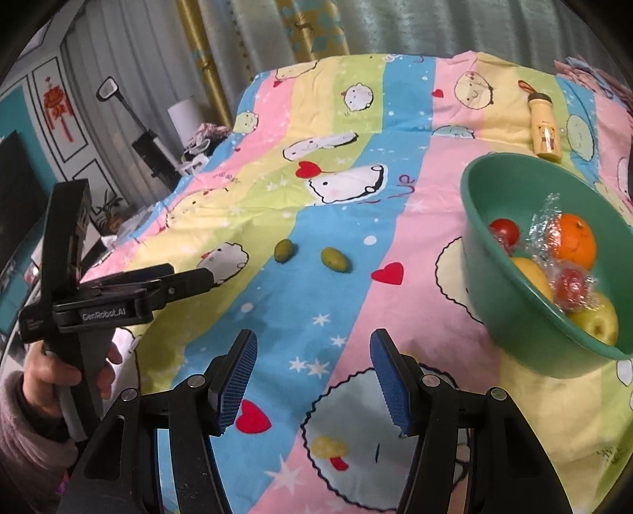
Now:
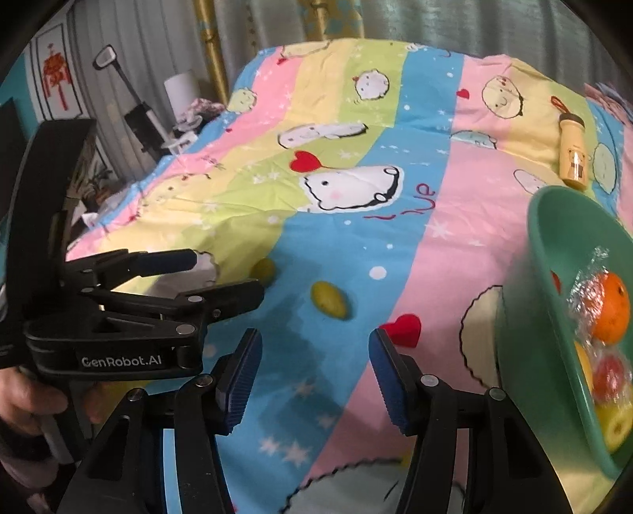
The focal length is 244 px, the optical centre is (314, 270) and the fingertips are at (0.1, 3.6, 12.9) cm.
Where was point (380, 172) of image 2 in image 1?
[368, 170]
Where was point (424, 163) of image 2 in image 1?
[404, 158]
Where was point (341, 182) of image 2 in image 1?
[338, 181]
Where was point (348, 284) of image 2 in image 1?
[348, 249]
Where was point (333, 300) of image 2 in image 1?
[337, 259]
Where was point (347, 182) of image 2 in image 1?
[343, 180]
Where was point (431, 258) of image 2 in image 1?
[409, 225]
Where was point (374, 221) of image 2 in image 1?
[364, 205]
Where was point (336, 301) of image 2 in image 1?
[340, 260]
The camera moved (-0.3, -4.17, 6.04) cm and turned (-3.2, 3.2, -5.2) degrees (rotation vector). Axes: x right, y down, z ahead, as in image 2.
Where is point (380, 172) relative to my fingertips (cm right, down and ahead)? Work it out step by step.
Same point in image 1: (368, 170)
Lens distortion: small
With the camera's turn undone = (368, 170) rotated by (3.2, -3.2, 5.2) degrees = (365, 160)
Parallax in x = 365 - 380 = -15 px
Pixels from centre = 365 - 314 = 51 px
Depth = (focal length × move right - pixels from centre × move ahead) / parallax = (244 × (-0.3) - 51 × 6.04) / (-15) = (-73.2 - 308.04) / (-15) = -381.24 / (-15) = 25.4 cm
Right of the camera ≈ 7.5 cm
Down from the camera ≈ -11.1 cm
From the fingertips = (right, down, depth) - fingertips = (7.5, -11.1, 25.4) - (0.1, 3.6, 12.9) = (7.4, -14.7, 12.5) cm
If I closed now, would that point be between the fingertips? no
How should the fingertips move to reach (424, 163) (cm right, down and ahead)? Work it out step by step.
Same point in image 1: (404, 158)
Lens distortion: large, but it has little effect on this depth
With the camera's turn undone = (404, 158) rotated by (3.2, -3.2, 5.2) degrees = (401, 152)
Parallax in x = 401 - 424 = -23 px
Pixels from centre = 401 - 314 = 87 px
Depth = (focal length × move right - pixels from centre × move ahead) / parallax = (244 × (-0.3) - 87 × 6.04) / (-23) = (-73.2 - 525.48) / (-23) = -598.68 / (-23) = 26.0 cm
Right of the camera ≈ 13.6 cm
Down from the camera ≈ -13.3 cm
From the fingertips = (right, down, depth) - fingertips = (13.6, -13.3, 26.0) - (0.1, 3.6, 12.9) = (13.5, -16.9, 13.1) cm
If I closed now, would that point be between the fingertips? no
